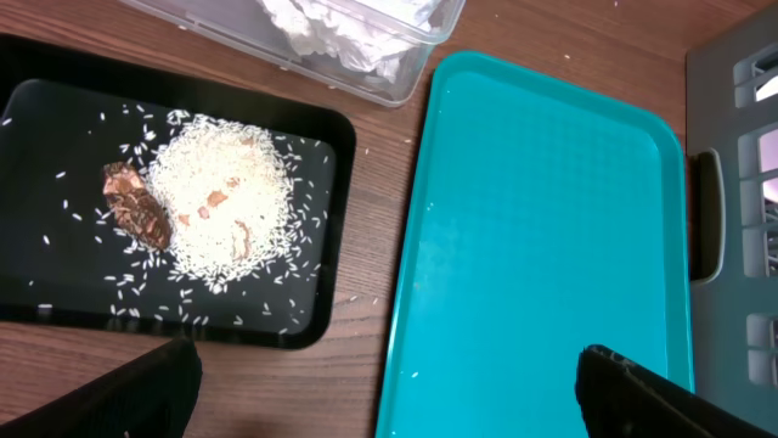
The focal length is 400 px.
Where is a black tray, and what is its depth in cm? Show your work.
Location: (50, 134)
Endpoints: (157, 333), (180, 96)
Span in the image = √((180 - 157)² + (333 - 96)²) = 238 px
Actual span ≈ 18.5 cm
Distance from the camera = focal length · actual span / span in the image = 400 · 18.5 / 238 = 31.1 cm
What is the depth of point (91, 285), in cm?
27.7
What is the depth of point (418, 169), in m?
0.35
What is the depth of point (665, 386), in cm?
7.0
